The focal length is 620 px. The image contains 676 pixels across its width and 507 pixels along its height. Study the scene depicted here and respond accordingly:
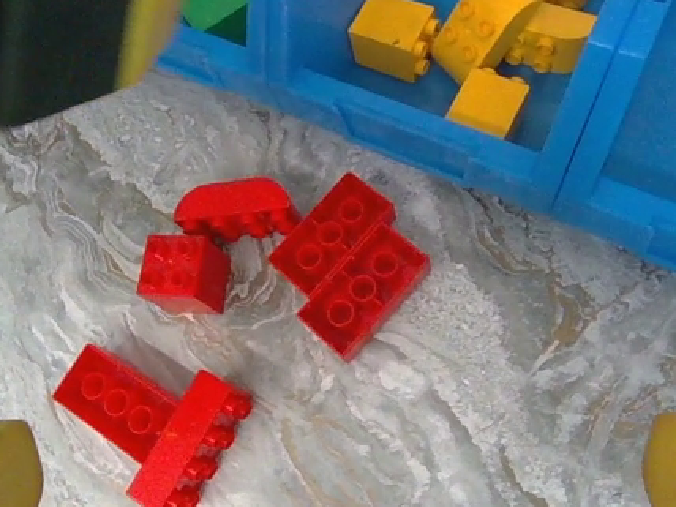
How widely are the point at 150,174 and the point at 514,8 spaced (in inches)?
8.91

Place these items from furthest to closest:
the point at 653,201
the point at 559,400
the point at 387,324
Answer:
the point at 387,324, the point at 559,400, the point at 653,201

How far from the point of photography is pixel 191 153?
0.371m

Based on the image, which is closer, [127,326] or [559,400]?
[559,400]

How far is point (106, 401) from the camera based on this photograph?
308 mm

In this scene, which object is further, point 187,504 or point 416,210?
point 416,210

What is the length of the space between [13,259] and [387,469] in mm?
251

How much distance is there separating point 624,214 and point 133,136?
28.5cm

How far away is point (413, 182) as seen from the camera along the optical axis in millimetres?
339

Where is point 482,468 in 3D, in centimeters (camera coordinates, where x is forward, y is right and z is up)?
(28.8, 6.6, -9.8)

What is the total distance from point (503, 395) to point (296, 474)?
106 millimetres

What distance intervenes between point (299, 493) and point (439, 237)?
14.4 cm

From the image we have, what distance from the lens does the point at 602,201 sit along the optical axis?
260mm

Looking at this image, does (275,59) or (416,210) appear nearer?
(275,59)

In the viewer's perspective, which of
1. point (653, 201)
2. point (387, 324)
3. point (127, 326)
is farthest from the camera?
point (127, 326)

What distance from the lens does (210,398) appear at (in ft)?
0.948

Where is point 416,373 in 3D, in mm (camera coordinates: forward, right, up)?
(306, 38, -58)

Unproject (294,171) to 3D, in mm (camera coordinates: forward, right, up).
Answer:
(355, -25, 48)

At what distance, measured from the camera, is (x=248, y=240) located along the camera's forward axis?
345 mm

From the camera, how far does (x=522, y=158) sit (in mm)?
272

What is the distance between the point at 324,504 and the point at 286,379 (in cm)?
6.1

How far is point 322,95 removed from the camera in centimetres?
30.2

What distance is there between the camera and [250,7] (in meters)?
0.287
